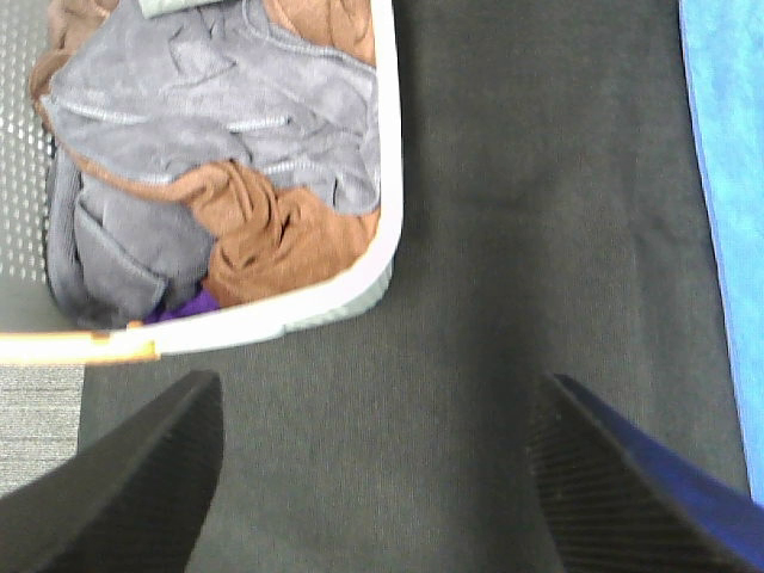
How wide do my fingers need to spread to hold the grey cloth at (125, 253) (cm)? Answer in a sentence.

It measures about 10.9 cm.

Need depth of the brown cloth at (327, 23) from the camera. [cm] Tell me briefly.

Somewhere near 43.7 cm.

